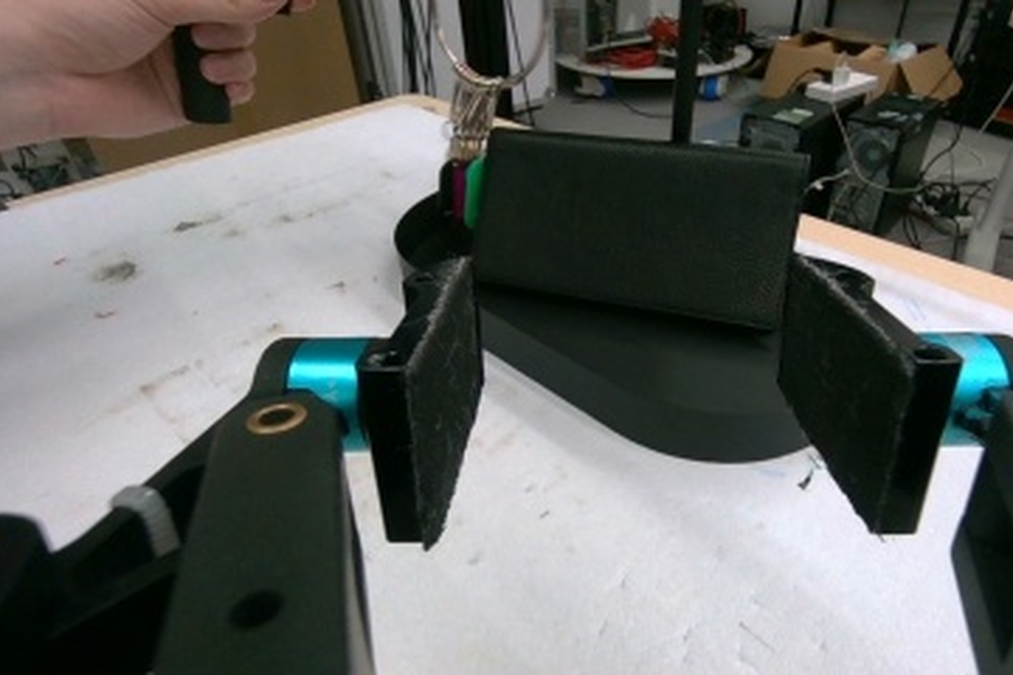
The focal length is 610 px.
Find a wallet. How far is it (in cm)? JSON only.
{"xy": [637, 223], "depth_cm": 34.3}
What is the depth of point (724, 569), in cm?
22.5
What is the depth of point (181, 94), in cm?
32.9
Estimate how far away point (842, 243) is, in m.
0.438
